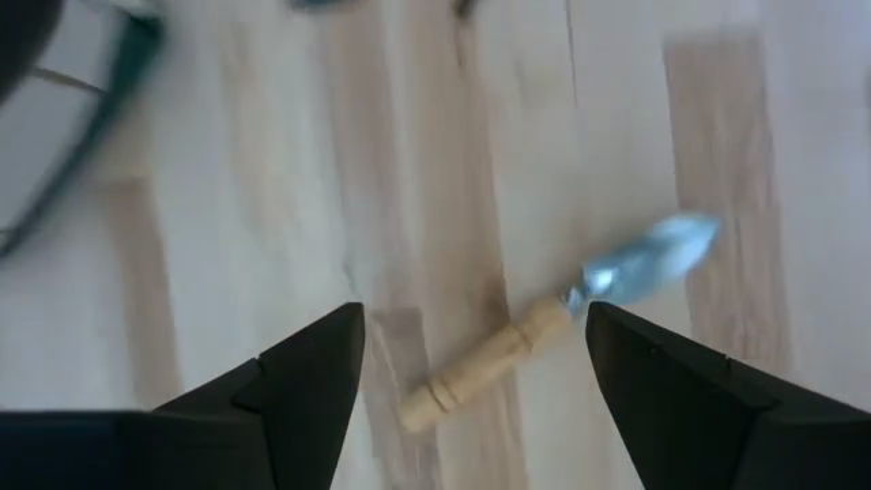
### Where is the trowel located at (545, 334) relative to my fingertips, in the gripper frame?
Move the gripper 4.5 cm to the right, 6.5 cm down and 10.6 cm forward.

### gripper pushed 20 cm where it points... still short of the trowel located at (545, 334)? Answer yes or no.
no

